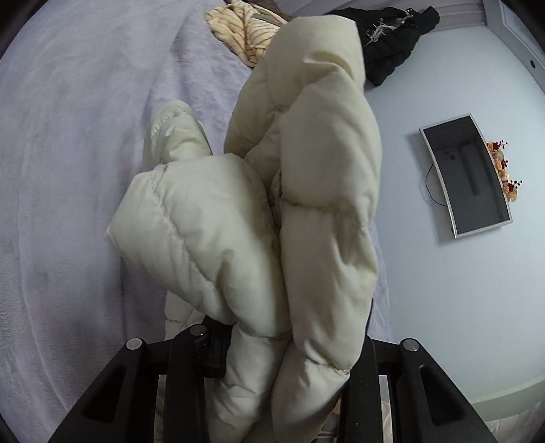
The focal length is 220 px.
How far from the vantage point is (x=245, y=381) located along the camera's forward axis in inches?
2.42

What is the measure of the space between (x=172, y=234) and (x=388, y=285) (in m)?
1.501

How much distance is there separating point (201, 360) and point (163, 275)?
3.3 centimetres

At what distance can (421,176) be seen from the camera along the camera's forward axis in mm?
1178

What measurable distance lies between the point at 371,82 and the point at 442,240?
1.387m

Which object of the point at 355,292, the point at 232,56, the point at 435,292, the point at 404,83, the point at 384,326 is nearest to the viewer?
the point at 355,292

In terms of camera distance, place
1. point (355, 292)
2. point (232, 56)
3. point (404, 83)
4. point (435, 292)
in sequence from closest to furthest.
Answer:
1. point (355, 292)
2. point (232, 56)
3. point (435, 292)
4. point (404, 83)

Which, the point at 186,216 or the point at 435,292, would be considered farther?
the point at 435,292

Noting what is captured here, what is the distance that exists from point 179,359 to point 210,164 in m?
0.070

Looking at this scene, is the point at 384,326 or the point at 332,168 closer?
the point at 332,168

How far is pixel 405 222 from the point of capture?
4.052 feet

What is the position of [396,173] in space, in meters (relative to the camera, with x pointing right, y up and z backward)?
(0.858, 0.345, -1.301)

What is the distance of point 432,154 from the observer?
1072 millimetres

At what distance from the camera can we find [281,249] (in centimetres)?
6.7

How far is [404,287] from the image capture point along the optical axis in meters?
1.176

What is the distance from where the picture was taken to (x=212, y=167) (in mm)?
73

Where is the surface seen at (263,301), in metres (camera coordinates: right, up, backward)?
(-0.003, -0.024, -0.062)

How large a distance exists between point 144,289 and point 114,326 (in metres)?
0.045

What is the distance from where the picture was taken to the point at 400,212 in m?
1.263

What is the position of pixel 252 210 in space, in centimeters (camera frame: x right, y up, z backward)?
(-0.6, 0.4, -7.1)

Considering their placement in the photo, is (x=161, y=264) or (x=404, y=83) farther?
(x=404, y=83)

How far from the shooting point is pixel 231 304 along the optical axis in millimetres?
62

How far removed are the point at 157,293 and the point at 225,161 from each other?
5.92 inches
